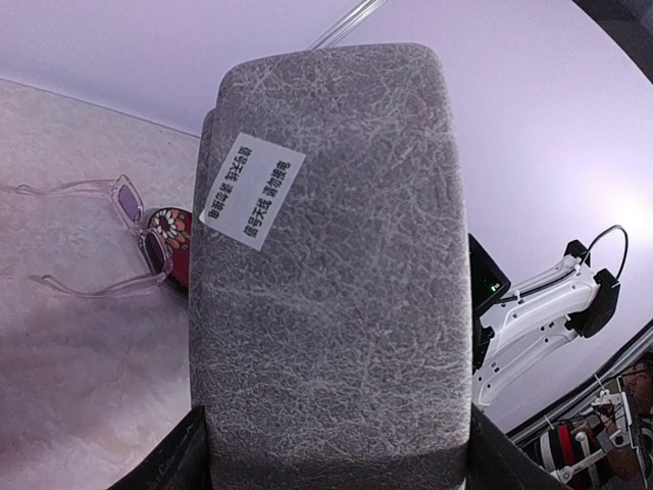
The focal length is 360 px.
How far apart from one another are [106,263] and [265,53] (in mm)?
594

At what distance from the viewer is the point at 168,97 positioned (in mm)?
639

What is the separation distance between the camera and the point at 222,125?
0.094 m

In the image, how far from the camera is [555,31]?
603mm

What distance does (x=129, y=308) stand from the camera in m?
0.325

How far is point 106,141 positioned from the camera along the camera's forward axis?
0.469m

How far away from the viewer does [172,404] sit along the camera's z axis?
29.1 cm

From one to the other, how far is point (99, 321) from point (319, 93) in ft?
1.006

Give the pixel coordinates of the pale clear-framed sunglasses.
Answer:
(155,253)

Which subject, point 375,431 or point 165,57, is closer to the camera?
point 375,431

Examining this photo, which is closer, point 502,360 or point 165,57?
point 502,360

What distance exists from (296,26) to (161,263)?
600 millimetres

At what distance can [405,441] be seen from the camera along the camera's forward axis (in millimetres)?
72

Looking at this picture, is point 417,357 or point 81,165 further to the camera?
point 81,165

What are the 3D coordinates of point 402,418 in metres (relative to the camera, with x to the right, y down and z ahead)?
(0.017, 0.039, 0.074)

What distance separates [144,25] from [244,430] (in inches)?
24.27

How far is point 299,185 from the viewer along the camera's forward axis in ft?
0.284

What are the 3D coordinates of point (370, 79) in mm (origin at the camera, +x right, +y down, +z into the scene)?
(12, -44, 89)
